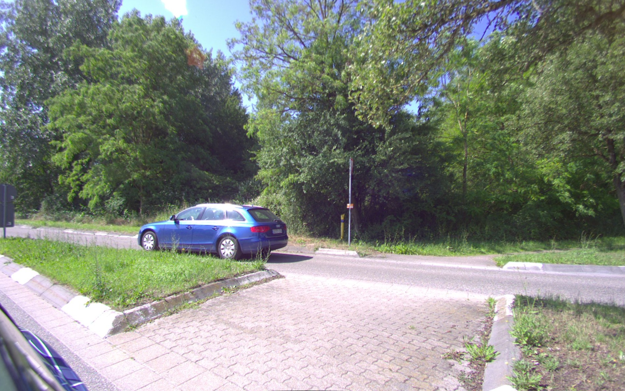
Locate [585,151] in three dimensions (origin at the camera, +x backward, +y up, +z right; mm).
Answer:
(-10045, 1285, 8582)

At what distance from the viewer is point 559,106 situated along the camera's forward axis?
9.36 metres

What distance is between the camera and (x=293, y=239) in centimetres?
765

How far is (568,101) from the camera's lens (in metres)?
9.14

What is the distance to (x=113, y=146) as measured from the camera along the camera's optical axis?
18.6m

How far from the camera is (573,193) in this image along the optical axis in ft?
47.7

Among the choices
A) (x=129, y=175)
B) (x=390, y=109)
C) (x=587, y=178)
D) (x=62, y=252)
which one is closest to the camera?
(x=390, y=109)

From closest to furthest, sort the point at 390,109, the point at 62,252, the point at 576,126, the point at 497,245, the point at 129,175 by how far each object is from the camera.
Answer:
the point at 390,109, the point at 62,252, the point at 576,126, the point at 497,245, the point at 129,175

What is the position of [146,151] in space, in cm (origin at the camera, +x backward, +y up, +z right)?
(-2007, 259, -997)

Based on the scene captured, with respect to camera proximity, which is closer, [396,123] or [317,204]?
[396,123]

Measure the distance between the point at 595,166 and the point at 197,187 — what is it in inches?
787

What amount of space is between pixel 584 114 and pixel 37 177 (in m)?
37.3

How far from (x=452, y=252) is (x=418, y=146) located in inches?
150

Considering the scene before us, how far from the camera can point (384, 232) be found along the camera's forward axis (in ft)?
46.1

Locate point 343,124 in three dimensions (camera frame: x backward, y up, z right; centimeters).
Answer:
(-1140, 237, 126)

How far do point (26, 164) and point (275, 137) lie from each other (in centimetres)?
2610

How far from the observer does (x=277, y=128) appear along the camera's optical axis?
52.9 feet

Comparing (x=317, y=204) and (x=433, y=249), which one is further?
(x=317, y=204)

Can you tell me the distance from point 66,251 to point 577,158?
46.9 ft

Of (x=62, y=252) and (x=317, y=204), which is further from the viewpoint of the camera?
(x=317, y=204)

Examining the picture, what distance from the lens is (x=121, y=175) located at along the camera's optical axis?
1955 cm

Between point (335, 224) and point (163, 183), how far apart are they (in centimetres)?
1388

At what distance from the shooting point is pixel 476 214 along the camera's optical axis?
43.6 feet
